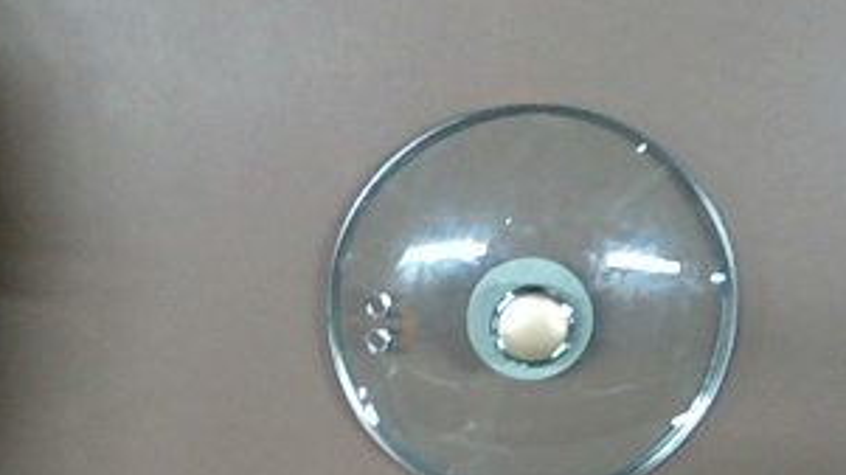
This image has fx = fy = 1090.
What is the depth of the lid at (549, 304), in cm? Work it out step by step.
True size ≈ 24.0 cm
Endpoints: (327, 304), (734, 304)
Size in pixels = 734 - 327 = 407 px
Distance = focal length · true size / size in pixels = 1090 · 24.0 / 407 = 64.3 cm
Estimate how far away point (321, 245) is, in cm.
65.2
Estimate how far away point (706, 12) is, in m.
0.618
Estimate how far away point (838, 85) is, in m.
0.619
